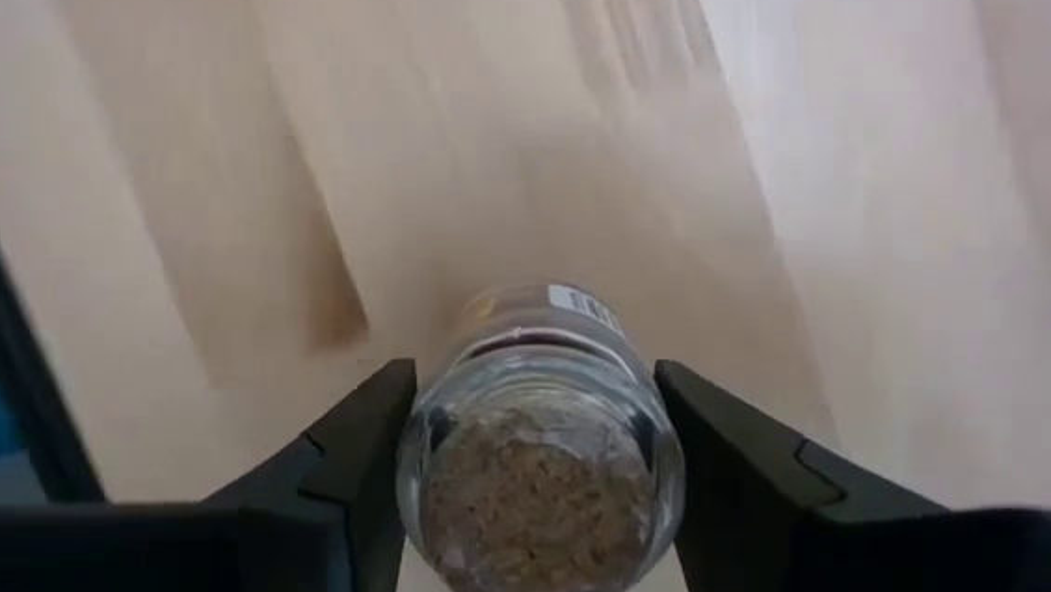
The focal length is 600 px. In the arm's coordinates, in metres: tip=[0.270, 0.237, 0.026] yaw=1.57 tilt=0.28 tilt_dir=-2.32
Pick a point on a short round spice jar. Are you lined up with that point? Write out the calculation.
Short round spice jar: pixel (536, 449)
Going straight down, the gripper lands at: (536, 382)
Offset right in the picture ≈ 0.004 m
Offset up in the picture ≈ 0.005 m, ignoring height (the point only appears below the landing spot because of the viewpoint)
Picture right, in the arm's axes = (cos(yaw), sin(yaw)) = (cos(1.57), sin(1.57)) = (0.001, 1.000)
Picture up, in the arm's axes = (-sin(yaw), cos(yaw)) = (-1.000, 0.001)
Move = offset right · picture right + offset up · picture up = 0.004 · (0.001, 1.000) + 0.005 · (-1.000, 0.001) = (-0.005, 0.004) m
Target = tip + move = (0.270, 0.237) + (-0.005, 0.004) = (0.265, 0.241) m
Distance to move = √((-0.005)² + 0.004²) = 0.006 m
Lined up (within 0.02 m)? 0.006 < 0.02, so yes
